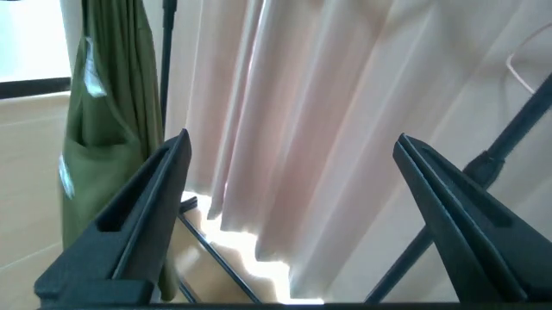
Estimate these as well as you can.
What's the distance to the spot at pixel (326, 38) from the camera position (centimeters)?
59.1 cm
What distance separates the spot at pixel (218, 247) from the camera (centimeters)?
102.2 cm
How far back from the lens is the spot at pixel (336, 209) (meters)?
0.772 m
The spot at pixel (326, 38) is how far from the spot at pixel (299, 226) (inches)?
21.3 in
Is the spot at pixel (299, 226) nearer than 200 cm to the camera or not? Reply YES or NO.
YES
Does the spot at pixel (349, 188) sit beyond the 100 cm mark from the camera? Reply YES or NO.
NO
